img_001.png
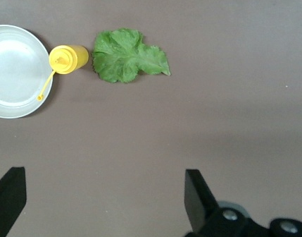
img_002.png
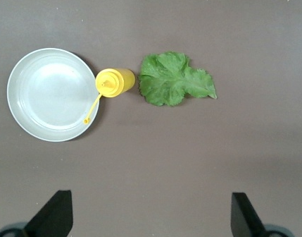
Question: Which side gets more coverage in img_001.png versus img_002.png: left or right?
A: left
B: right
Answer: B

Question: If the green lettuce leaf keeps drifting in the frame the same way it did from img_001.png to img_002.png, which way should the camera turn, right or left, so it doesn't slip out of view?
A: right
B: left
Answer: A

